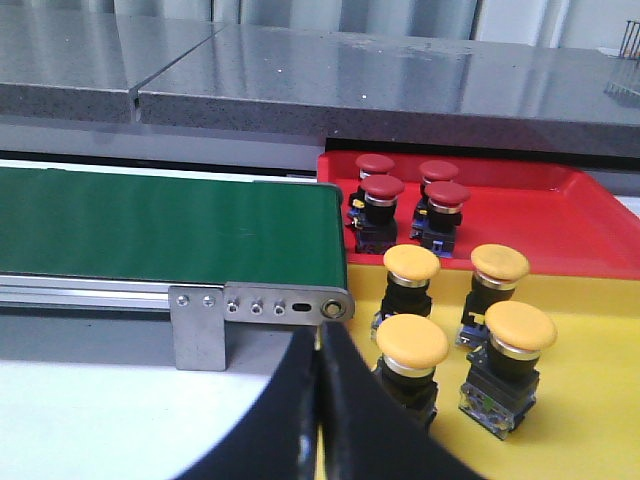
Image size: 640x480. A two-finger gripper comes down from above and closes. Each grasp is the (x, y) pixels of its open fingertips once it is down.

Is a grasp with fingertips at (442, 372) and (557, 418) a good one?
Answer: No

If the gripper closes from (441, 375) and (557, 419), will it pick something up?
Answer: No

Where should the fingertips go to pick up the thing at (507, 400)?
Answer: [[458, 339], [564, 380]]

